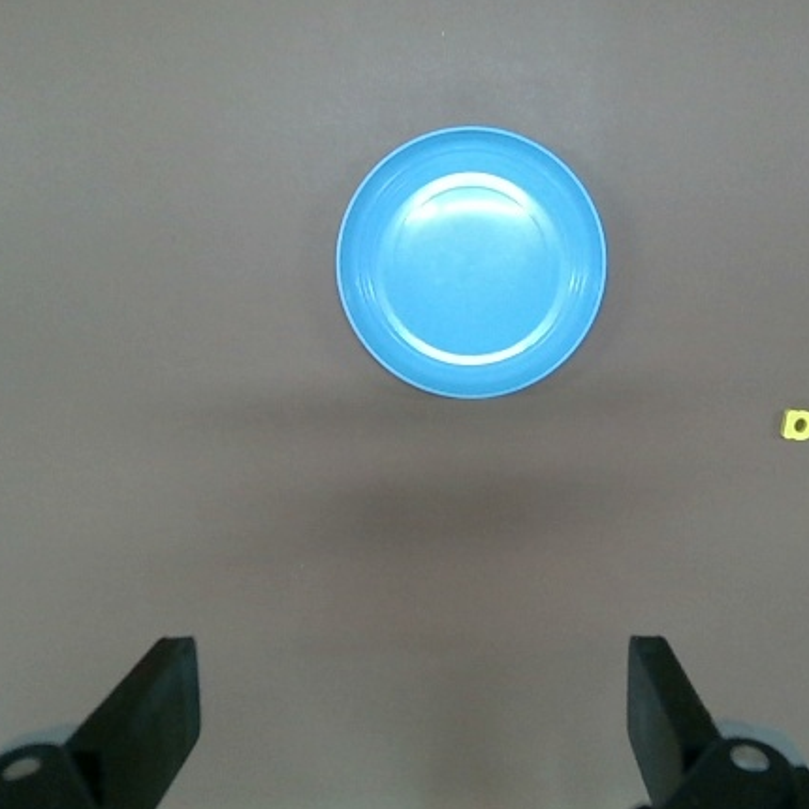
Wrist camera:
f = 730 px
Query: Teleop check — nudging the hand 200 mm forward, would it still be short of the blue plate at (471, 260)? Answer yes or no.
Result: Yes.
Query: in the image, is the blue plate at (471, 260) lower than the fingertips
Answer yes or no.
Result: No.
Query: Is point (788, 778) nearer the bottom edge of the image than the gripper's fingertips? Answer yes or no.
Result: Yes.
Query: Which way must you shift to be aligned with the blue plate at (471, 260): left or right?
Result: Right.
